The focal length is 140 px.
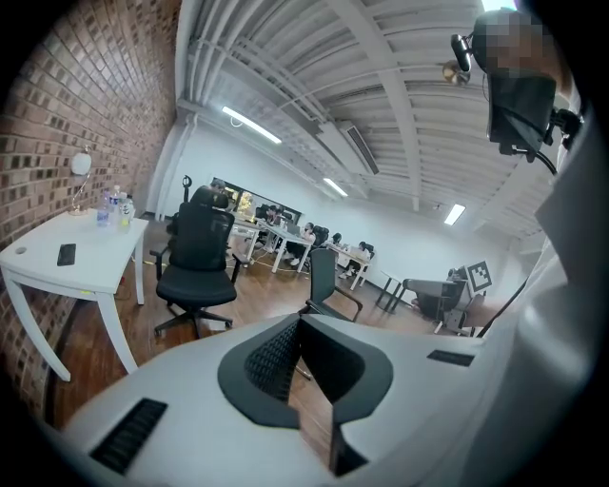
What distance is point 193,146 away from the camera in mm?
2442

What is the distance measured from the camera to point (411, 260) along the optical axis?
11.545 ft

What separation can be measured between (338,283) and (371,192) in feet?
11.20

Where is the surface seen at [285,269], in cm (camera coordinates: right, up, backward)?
(-29.2, -67.7, -302.8)

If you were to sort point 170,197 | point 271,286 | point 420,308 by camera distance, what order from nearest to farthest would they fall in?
point 420,308
point 271,286
point 170,197

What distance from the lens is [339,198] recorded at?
5450mm

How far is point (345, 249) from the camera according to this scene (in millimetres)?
3902

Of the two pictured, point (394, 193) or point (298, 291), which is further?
point (394, 193)

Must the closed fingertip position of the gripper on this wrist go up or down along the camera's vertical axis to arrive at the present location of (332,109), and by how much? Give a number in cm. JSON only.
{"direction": "up", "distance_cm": 209.7}

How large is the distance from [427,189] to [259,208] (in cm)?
441.8

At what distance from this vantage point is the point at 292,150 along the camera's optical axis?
3.79 meters

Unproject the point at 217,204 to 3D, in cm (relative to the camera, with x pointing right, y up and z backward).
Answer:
(-81.8, 34.2, -129.8)

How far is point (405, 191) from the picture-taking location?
3.51 metres

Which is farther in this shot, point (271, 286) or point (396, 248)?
point (396, 248)

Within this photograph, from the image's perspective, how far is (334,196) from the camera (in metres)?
5.35

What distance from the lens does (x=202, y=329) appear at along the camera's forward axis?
94.8 cm

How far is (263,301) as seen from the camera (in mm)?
1693

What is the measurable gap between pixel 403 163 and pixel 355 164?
103.5 centimetres

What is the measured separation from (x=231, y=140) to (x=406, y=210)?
5.31 metres

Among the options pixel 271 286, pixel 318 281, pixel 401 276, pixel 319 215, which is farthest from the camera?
pixel 319 215

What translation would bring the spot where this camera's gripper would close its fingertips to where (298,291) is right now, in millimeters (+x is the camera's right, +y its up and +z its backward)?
(-28, -844, -2209)

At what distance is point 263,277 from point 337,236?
2655mm

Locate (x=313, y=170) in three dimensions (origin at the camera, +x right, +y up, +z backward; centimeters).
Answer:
(47.1, 226.7, -452.1)

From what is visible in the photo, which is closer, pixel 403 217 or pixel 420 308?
pixel 420 308

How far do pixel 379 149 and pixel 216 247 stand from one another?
320.0 cm

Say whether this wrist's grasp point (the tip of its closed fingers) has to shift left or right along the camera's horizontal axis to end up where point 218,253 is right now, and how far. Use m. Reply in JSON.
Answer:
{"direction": "left", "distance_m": 0.725}

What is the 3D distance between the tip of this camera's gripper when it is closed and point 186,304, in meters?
0.91
